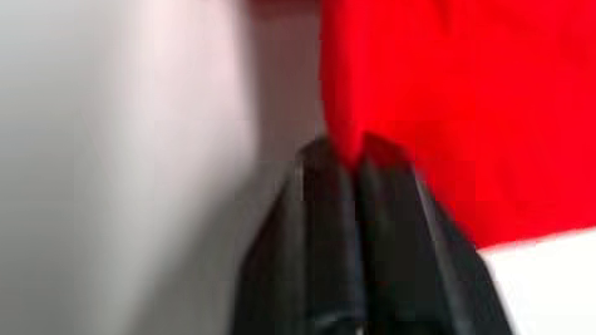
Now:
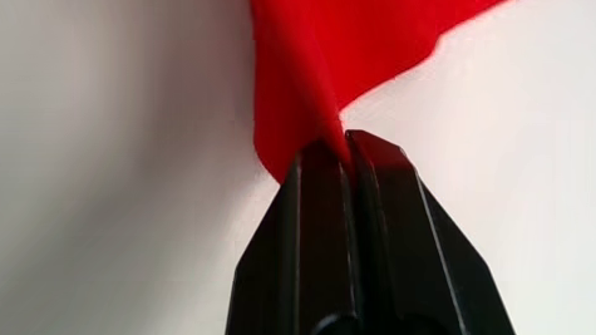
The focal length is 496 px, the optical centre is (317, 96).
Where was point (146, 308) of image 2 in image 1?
out of view
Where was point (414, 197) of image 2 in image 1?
on the gripper
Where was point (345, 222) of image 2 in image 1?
on the gripper
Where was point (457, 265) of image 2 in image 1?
on the gripper
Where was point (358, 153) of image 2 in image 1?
on the gripper
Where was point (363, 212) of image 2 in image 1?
on the gripper
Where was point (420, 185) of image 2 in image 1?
on the gripper
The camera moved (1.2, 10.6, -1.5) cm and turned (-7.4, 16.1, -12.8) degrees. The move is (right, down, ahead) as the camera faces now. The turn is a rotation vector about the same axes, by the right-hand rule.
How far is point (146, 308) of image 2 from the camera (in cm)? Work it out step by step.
Match in image 1: out of view, so can't triangulate
Depth by eye ≈ 9.2 cm
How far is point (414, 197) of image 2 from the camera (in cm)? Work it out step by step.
Match in image 1: it moves with the camera, so can't triangulate
Depth by eye ≈ 7.1 cm
